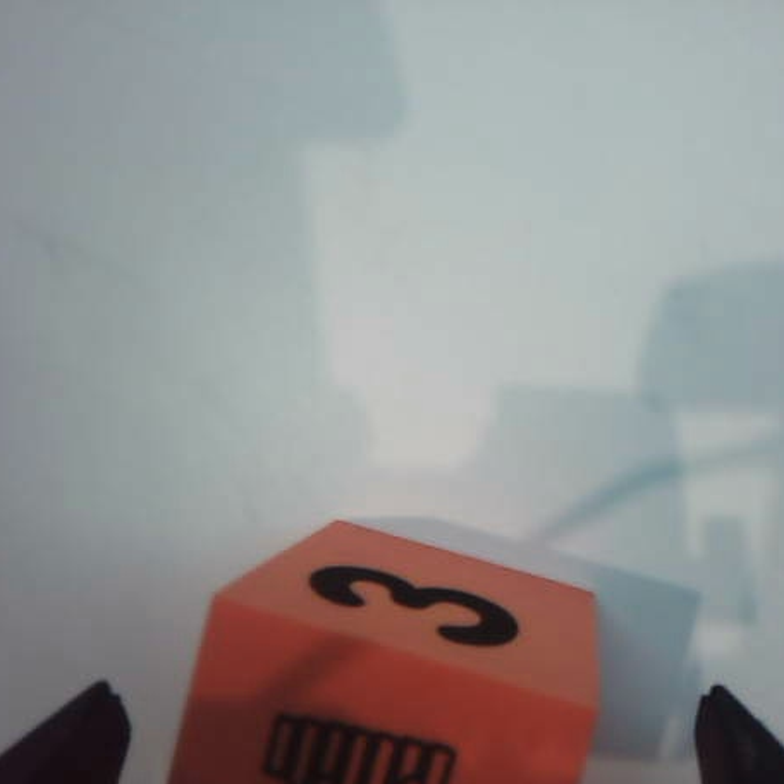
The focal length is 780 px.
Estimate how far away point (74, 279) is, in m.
0.151
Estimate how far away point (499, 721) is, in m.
0.094
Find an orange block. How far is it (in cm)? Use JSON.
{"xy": [392, 690], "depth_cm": 9.5}
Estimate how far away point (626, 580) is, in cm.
14.1
